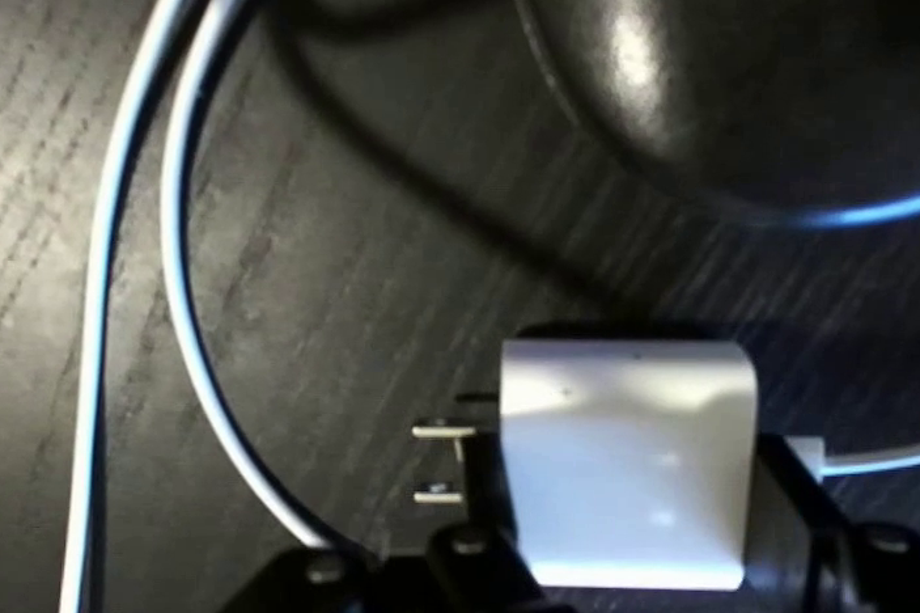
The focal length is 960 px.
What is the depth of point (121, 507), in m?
0.199
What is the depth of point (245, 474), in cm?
19.1
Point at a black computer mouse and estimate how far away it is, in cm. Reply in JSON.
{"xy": [817, 74], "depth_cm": 13.4}
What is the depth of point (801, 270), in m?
0.175
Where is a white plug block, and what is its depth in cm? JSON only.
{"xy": [624, 411], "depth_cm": 15.7}
